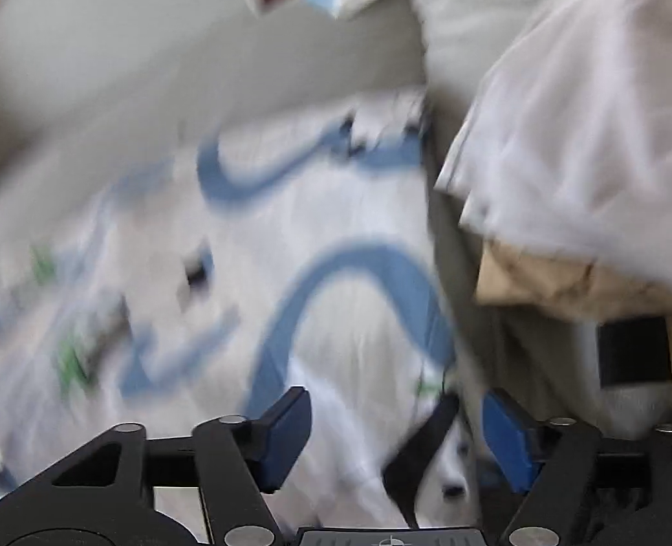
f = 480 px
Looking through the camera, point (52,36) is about 0.59 m away.
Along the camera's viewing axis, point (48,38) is 0.59 m out.
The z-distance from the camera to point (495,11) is 0.29 m.
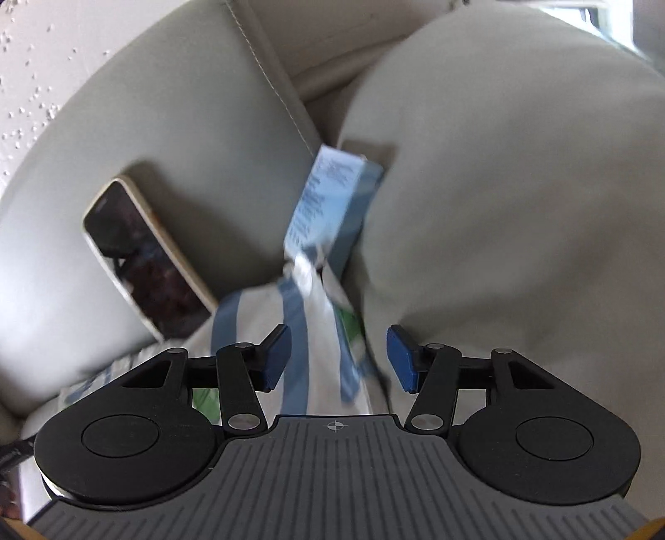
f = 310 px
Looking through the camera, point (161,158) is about 0.21 m away.
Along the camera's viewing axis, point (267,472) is 0.04 m out.
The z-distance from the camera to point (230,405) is 0.06 m.
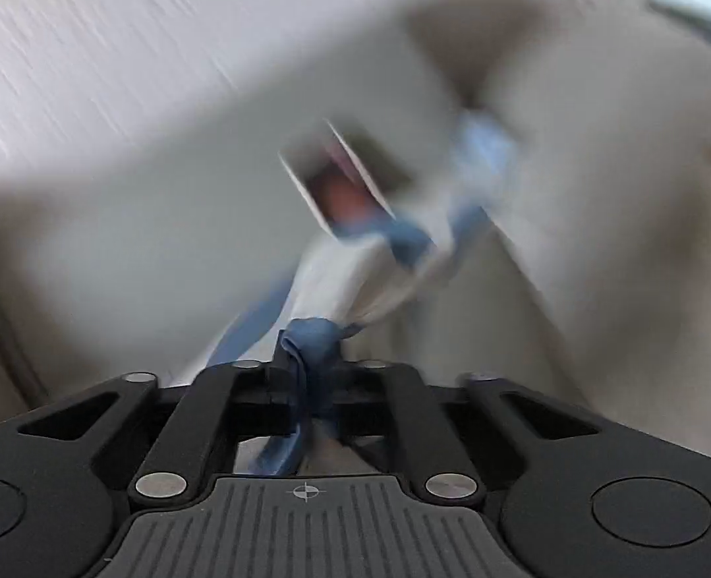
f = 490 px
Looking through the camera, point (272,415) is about 0.10 m away.
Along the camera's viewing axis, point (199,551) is 0.05 m out.
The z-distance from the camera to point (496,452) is 0.07 m.
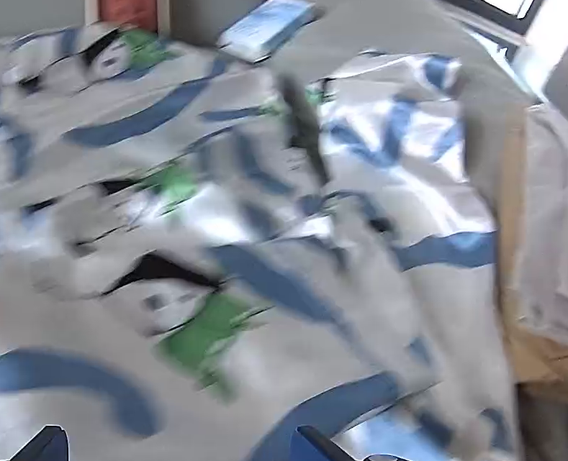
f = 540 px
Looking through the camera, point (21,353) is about 0.22 m away.
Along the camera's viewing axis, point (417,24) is 0.60 m out.
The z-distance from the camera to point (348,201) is 0.41 m.
